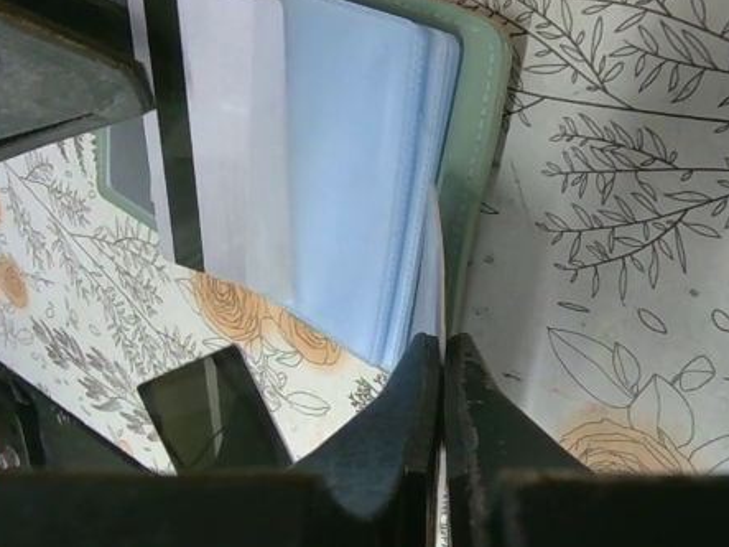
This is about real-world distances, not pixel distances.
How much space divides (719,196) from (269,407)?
175 mm

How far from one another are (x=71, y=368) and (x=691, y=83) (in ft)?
1.047

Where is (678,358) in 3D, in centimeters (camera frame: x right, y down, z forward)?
(6.9, 1.9, 14.9)

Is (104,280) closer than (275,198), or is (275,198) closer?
(275,198)

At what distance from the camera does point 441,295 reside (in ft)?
0.580

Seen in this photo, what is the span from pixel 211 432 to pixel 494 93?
0.191 metres

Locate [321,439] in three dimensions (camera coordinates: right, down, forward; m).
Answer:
(-0.014, 0.056, 0.245)

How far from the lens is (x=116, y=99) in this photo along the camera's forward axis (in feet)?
0.628

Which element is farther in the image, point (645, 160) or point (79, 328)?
point (79, 328)

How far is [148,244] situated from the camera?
0.279 meters

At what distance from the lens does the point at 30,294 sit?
0.365 meters

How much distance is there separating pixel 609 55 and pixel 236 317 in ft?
0.528

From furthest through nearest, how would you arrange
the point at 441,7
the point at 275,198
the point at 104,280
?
the point at 104,280 > the point at 275,198 > the point at 441,7

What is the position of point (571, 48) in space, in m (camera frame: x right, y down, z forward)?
(0.043, -0.047, 0.144)

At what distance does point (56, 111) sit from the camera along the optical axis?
0.194 metres

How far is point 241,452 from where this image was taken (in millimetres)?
280

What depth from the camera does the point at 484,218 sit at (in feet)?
0.564

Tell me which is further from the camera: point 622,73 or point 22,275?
point 22,275

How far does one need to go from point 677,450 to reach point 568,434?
28 millimetres

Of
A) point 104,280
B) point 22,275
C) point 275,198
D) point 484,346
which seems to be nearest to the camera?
point 484,346

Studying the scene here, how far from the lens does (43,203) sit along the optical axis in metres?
0.325

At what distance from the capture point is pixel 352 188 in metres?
0.185

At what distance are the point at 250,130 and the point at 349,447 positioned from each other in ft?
0.432
